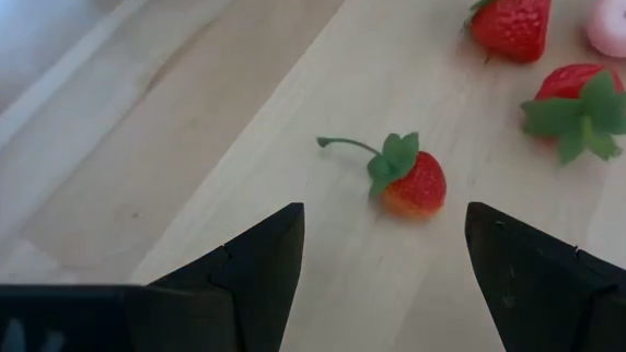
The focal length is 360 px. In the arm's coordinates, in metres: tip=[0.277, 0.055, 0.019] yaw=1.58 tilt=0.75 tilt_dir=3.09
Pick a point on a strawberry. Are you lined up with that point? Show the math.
Strawberry: at (405, 172)
Spot straight below the gripper: (367, 237)
Gap right in the image ≈ 0.013 m
Gap up in the image ≈ 0.021 m
Image right, in the arm's axes = (cos(yaw), sin(yaw)) = (cos(1.58), sin(1.58)) = (-0.009, 1.000)
Image up, in the arm's axes = (-sin(yaw), cos(yaw)) = (-1.000, -0.009)
Move = gap right · image right + gap up · image up = 0.013 · (-0.009, 1.000) + 0.021 · (-1.000, -0.009) = (-0.021, 0.013) m
New position = tip + move = (0.277, 0.055) + (-0.021, 0.013) = (0.256, 0.068) m
Length of the move = √((-0.021)² + 0.013²) = 0.025 m
Lined up (within 0.02 m)? 0.025 ≥ 0.02, so no
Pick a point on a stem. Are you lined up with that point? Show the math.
Stem: at (323, 140)
Spot straight below the gripper: (367, 237)
Gap right in the image ≈ -0.018 m
Gap up in the image ≈ 0.040 m
Image right, in the arm's axes = (cos(yaw), sin(yaw)) = (cos(1.58), sin(1.58)) = (-0.009, 1.000)
Image up, in the arm's axes = (-sin(yaw), cos(yaw)) = (-1.000, -0.009)
Move = gap right · image right + gap up · image up = -0.018 · (-0.009, 1.000) + 0.040 · (-1.000, -0.009) = (-0.040, -0.018) m
New position = tip + move = (0.277, 0.055) + (-0.040, -0.018) = (0.237, 0.037) m
Length of the move = √((-0.040)² + (-0.018)²) = 0.044 m
Lined up (within 0.02 m)? 0.044 ≥ 0.02, so no
